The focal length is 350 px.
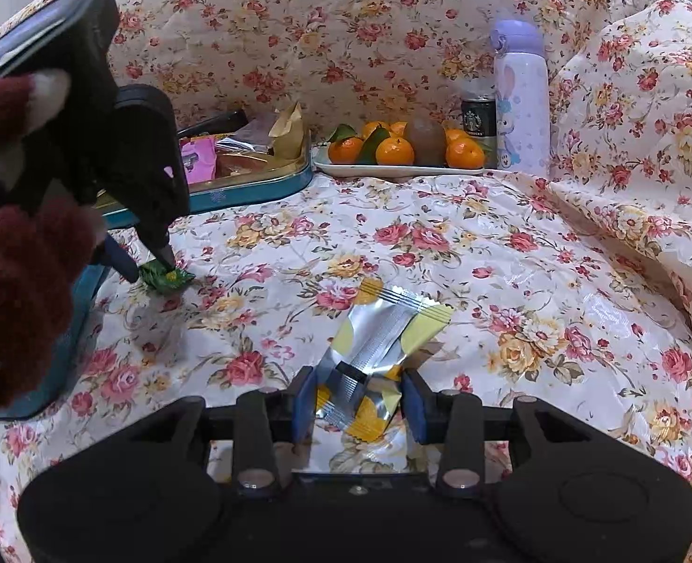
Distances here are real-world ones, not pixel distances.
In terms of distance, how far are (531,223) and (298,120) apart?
272 millimetres

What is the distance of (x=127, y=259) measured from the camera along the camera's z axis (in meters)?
0.21

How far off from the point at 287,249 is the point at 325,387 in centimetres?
14.6

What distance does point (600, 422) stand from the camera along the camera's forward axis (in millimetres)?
127

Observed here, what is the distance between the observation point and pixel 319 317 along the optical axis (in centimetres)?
20.3

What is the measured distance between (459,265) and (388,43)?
306 millimetres

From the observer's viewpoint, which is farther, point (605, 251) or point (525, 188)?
point (525, 188)

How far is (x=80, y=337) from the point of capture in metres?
0.20

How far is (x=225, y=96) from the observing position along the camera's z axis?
16.51 inches

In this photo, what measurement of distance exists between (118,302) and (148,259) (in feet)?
0.18

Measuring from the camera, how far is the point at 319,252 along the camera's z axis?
0.26m

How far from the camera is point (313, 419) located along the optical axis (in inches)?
5.22

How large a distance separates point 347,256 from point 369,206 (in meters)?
0.08

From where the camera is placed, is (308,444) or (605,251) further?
(605,251)

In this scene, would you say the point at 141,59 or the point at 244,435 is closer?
the point at 244,435

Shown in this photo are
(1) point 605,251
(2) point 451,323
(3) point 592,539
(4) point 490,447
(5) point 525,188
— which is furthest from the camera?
(5) point 525,188

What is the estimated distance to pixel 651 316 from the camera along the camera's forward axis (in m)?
0.17

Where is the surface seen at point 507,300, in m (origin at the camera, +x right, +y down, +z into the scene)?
(0.100, 0.011, 0.201)

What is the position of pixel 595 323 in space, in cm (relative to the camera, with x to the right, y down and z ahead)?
(15.4, 2.5, 17.6)

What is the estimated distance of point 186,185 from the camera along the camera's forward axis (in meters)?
0.17

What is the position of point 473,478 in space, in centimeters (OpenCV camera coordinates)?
(2.3, 3.5, 5.3)

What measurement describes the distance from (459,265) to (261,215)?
0.550 feet

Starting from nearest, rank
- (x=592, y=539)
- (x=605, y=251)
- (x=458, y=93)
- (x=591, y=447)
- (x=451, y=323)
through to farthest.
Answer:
(x=592, y=539)
(x=591, y=447)
(x=451, y=323)
(x=605, y=251)
(x=458, y=93)
